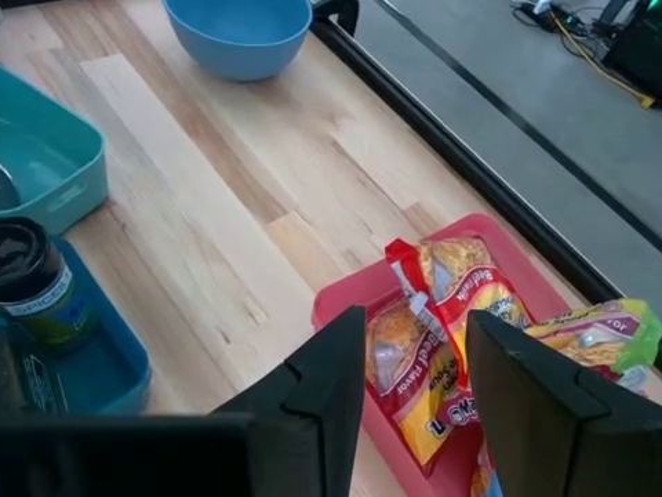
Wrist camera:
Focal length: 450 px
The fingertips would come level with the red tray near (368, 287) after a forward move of 8.4 inches.
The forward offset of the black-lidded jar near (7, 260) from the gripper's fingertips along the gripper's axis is 4.9 inches.
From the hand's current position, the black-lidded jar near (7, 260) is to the left.
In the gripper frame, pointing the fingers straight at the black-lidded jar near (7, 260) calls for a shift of 8.2 inches left and 1.3 inches down.
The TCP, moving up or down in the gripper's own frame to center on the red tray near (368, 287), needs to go 3.6 inches down.
